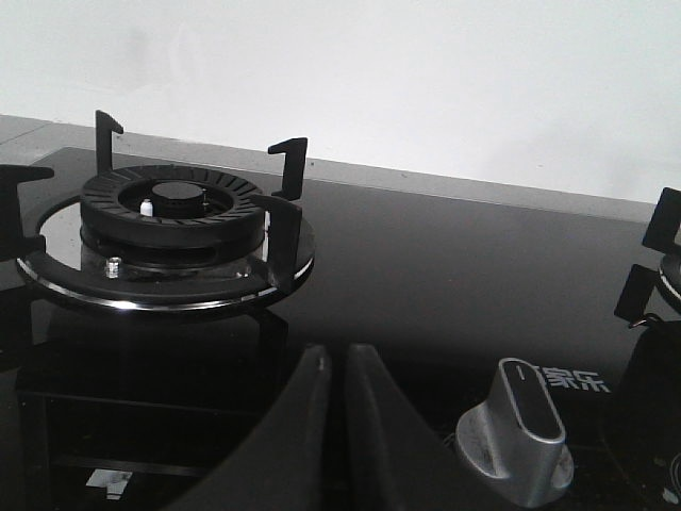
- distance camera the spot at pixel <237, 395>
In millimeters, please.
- 219 millimeters.
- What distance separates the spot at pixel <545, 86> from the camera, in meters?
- 0.559 meters.
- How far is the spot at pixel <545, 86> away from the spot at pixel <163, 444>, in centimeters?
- 51.7 centimeters.
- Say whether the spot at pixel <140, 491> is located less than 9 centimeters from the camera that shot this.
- Nope.
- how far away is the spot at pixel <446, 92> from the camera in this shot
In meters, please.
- 0.560 meters.
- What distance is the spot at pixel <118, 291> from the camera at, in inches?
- 10.2 inches.
